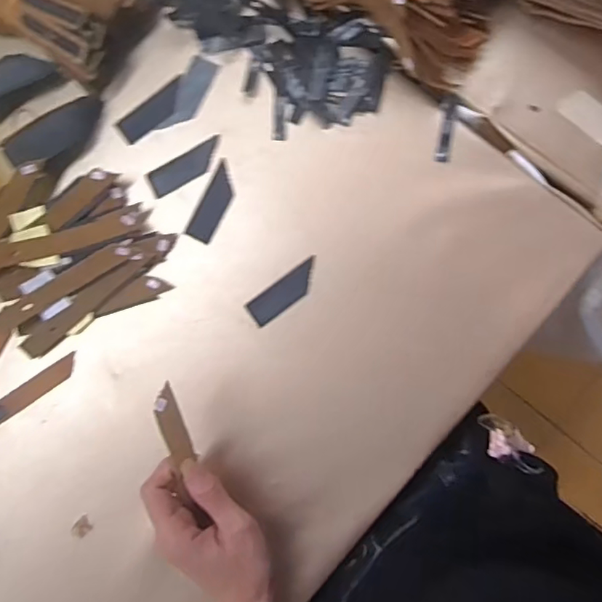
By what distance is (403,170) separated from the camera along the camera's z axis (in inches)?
17.06

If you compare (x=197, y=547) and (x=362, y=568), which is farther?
(x=362, y=568)

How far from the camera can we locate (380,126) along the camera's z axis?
437 mm

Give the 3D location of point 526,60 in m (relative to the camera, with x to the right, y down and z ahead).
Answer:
(0.172, -0.183, 0.427)

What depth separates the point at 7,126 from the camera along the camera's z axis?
44.1 cm

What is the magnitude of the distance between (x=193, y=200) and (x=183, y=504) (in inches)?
8.93

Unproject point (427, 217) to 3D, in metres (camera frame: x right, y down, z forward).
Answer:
(0.097, -0.064, 0.429)

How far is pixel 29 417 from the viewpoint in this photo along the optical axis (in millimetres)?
436

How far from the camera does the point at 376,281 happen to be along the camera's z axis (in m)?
0.433

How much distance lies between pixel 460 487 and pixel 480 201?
22.7 cm

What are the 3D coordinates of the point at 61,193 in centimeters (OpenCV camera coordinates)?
(-19.0, -8.6, 43.5)

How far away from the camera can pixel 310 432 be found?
1.427 ft

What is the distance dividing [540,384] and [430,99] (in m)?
0.884

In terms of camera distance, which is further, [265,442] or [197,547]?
[265,442]

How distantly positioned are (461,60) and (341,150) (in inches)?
4.33

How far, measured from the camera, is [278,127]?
17.24 inches

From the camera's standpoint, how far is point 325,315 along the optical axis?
1.433ft

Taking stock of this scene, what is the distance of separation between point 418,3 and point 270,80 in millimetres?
123

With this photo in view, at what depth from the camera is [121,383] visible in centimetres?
43.3

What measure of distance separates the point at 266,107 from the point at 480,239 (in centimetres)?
19.5
